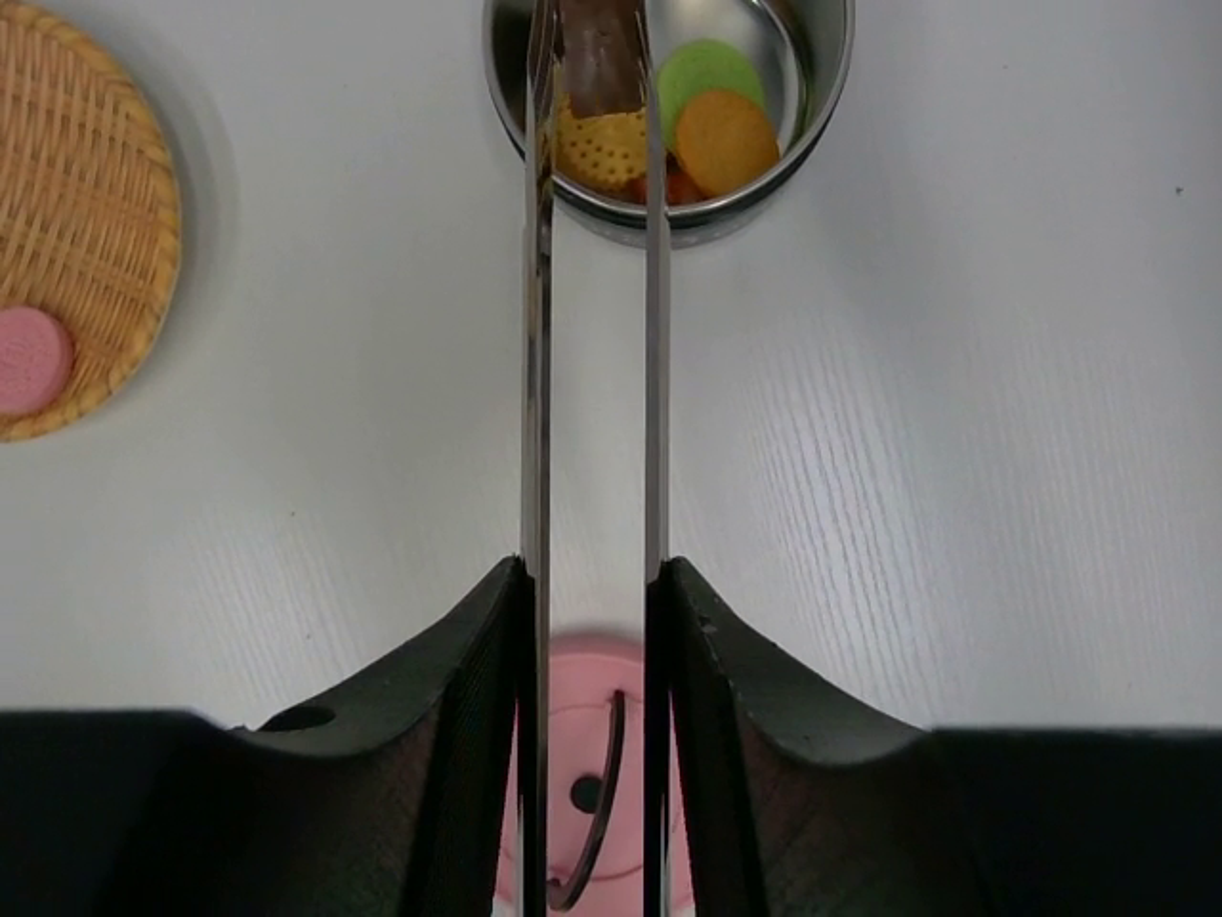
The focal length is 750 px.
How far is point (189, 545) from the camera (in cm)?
32.5
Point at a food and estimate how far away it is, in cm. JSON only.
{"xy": [728, 148], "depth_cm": 26.3}
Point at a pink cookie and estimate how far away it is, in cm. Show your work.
Position in the image: (35, 344)
Edges: (36, 310), (36, 411)
Size in the image = 411 - 310 = 101 px
Real size ≈ 4.1 cm
Distance = focal length × real size / size in the image = 750 × 4.1 / 101 = 30.4 cm
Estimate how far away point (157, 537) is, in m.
0.33
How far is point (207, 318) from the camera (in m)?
0.32
